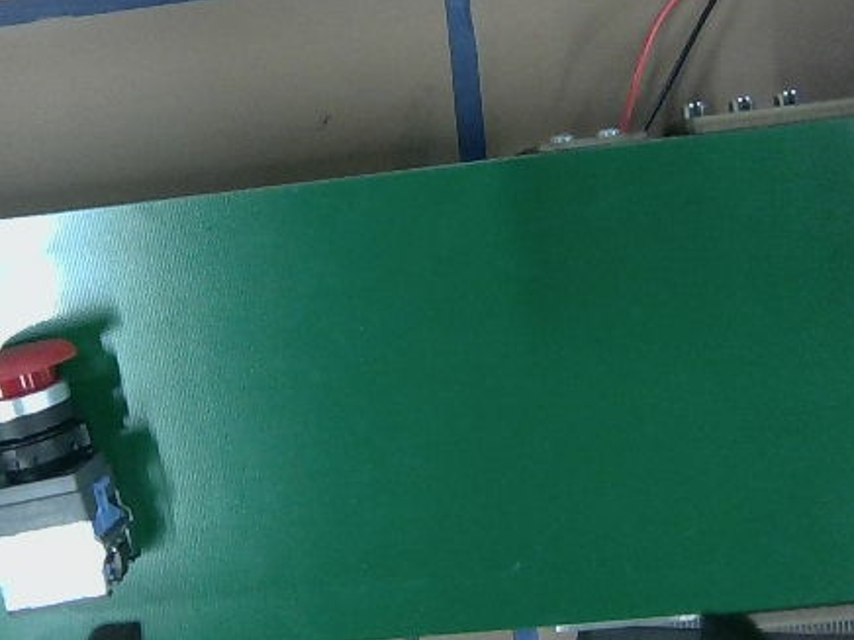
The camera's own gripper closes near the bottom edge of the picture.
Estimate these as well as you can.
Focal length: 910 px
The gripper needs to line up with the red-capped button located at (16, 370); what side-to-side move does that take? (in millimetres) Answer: Left: 113 millimetres.
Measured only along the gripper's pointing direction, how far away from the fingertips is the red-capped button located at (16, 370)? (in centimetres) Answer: 11.9 centimetres.
